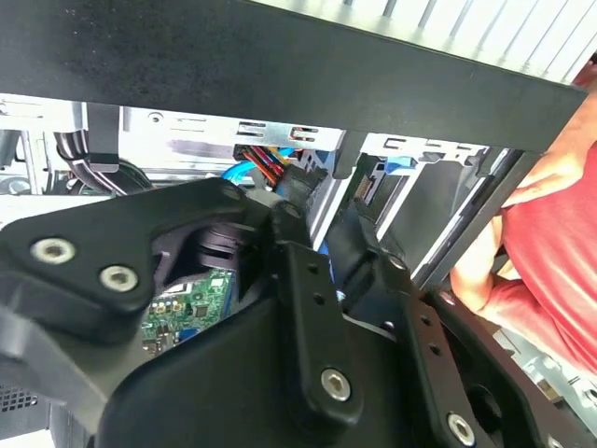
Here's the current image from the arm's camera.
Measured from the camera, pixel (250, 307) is 8.8 cm away.
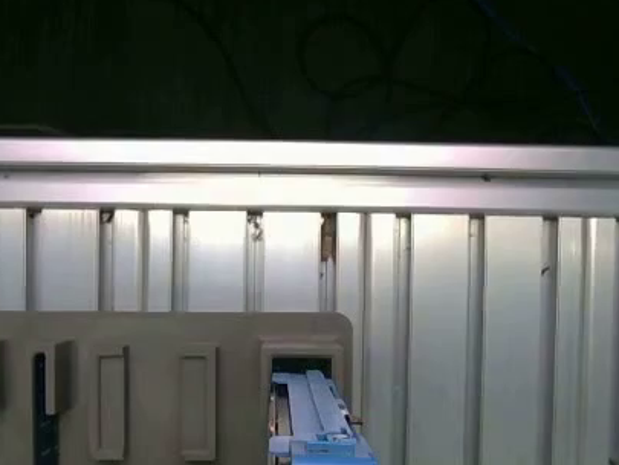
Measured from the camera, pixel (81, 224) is 32.3 cm away.
